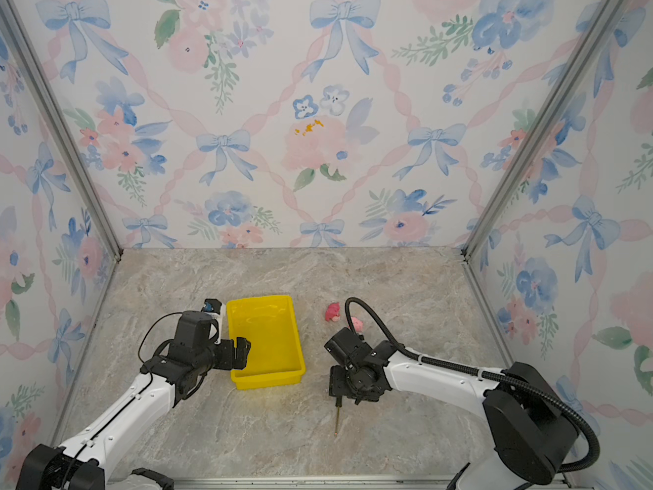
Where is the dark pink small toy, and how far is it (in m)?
(333, 313), 1.030 m
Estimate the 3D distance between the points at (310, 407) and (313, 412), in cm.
1.4
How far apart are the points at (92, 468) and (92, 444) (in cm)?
3.4
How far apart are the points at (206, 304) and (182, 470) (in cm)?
37.6
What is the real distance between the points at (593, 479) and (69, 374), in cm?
125.5
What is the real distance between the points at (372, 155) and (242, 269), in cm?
50.5
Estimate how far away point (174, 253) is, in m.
1.22
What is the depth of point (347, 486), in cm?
81.1
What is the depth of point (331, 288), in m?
1.13
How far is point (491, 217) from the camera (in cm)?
110.6
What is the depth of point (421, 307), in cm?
108.9
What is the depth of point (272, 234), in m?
1.21
